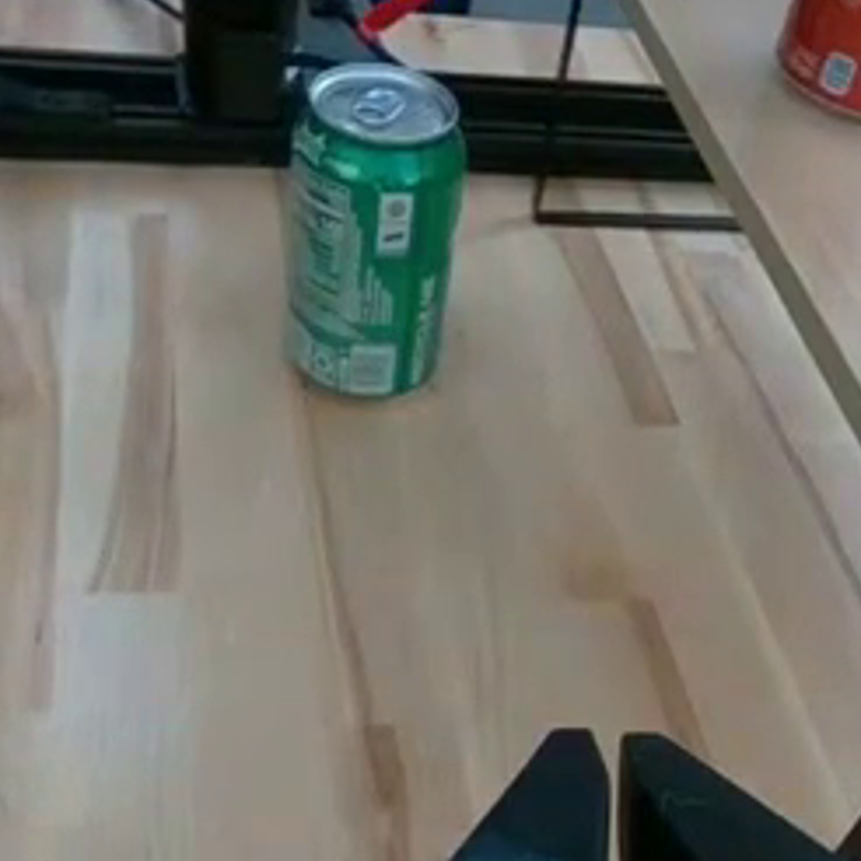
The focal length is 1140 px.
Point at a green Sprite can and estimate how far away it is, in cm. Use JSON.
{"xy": [372, 138], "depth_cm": 39.8}
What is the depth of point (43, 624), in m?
0.39
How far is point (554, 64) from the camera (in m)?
0.72
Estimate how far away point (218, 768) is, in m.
0.37
